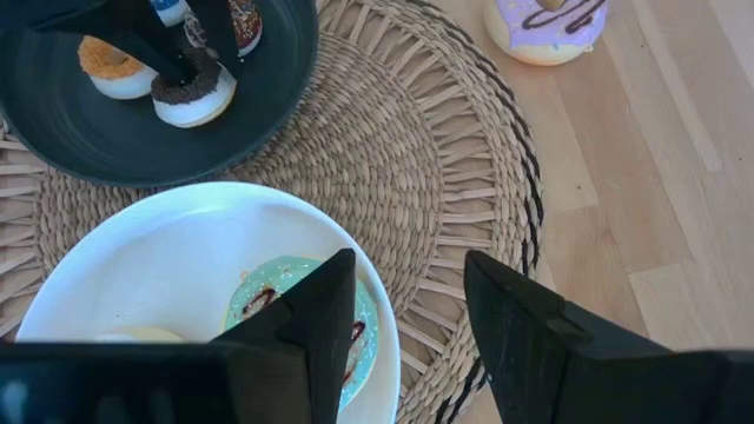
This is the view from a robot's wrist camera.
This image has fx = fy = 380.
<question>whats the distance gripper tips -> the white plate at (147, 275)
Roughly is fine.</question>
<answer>Approximately 0.18 m.</answer>
